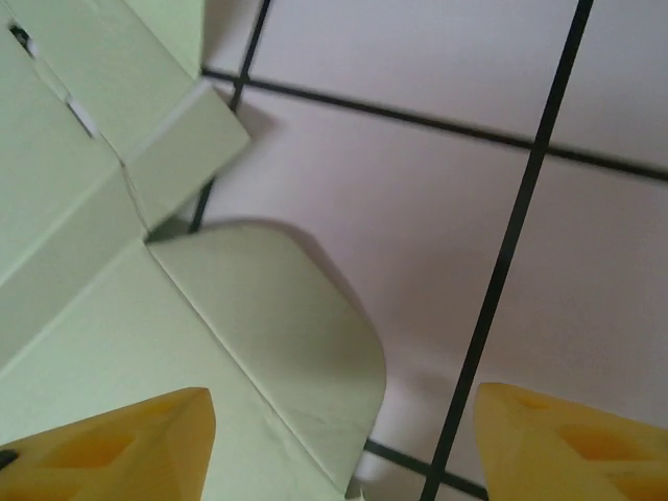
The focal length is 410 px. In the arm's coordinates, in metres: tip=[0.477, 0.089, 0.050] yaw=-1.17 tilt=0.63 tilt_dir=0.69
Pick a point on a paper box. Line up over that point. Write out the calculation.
Paper box: pixel (115, 320)
Going straight down, the gripper lands at: (365, 381)
Gap right in the image ≈ -0.090 m
Gap up in the image ≈ 0.020 m
Image right, in the arm's axes = (cos(yaw), sin(yaw)) = (cos(-1.17), sin(-1.17)) = (0.390, -0.921)
Image up, in the arm's axes = (-sin(yaw), cos(yaw)) = (0.921, 0.390)
Move = gap right × image right + gap up × image up = -0.090 × (0.390, -0.921) + 0.020 × (0.921, 0.390) = (-0.017, 0.091) m
New position = tip + move = (0.477, 0.089) + (-0.017, 0.091) = (0.460, 0.180) m
Length of the move = √((-0.017)² + 0.091²) = 0.093 m
Already lined up (within 0.02 m)? 0.093 ≥ 0.02, so no
